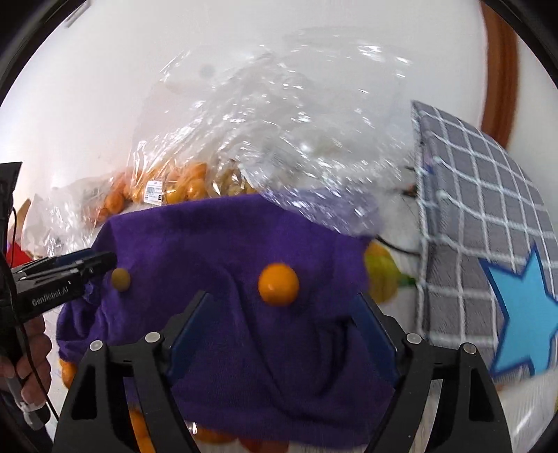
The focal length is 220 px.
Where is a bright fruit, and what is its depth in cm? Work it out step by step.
Location: (278, 284)
Edges: (257, 284), (299, 284)
Size in pixels = 299 - 257 = 42 px
Physical size ≈ 3.2 cm
Depth = focal length * physical size / size in pixels = 220 * 3.2 / 42 = 16.8 cm
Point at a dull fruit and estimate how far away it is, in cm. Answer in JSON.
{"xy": [121, 279], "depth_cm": 19.0}
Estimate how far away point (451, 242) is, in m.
0.145
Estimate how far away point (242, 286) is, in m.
0.184
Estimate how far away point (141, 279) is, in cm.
20.6
